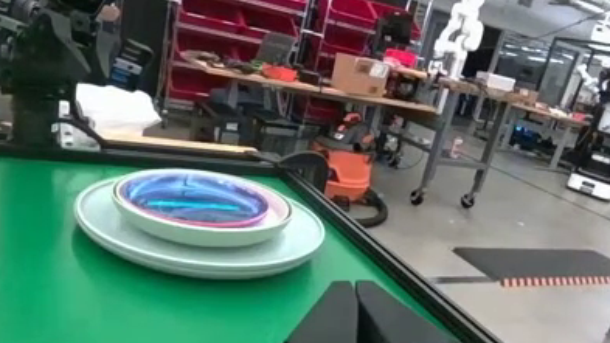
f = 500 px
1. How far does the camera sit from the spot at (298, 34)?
Approximately 4307 millimeters
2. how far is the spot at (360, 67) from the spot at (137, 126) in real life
Approximately 1518 millimeters
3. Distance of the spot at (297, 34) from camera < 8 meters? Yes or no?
Yes
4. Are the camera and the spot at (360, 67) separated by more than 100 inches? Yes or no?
Yes
